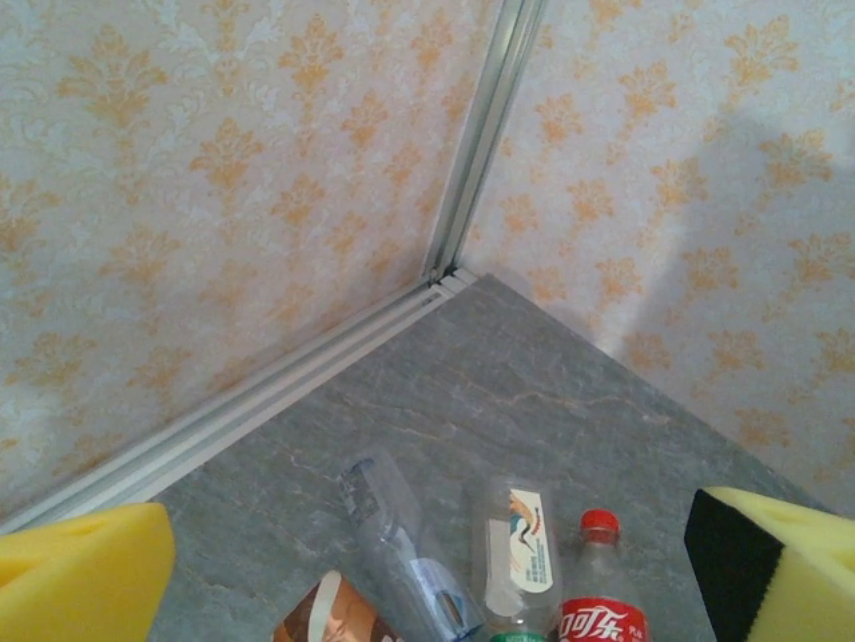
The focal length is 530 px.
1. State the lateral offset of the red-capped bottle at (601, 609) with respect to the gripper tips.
Should be 12 cm to the right.
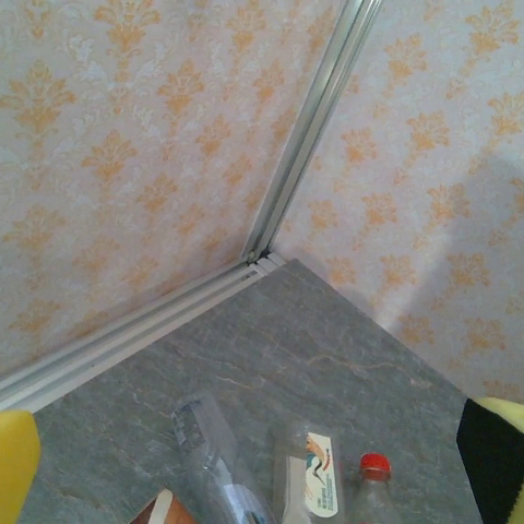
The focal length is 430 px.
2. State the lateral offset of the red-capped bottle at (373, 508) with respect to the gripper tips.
Should be 12 cm to the right.
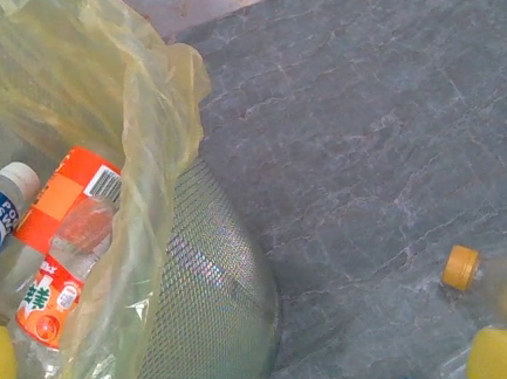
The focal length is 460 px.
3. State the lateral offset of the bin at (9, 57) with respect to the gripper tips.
Should be 14 cm to the left.
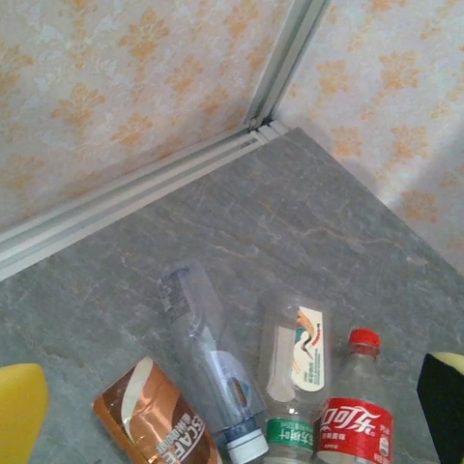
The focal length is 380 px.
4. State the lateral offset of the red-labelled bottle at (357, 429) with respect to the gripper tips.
Should be 11 cm to the right.
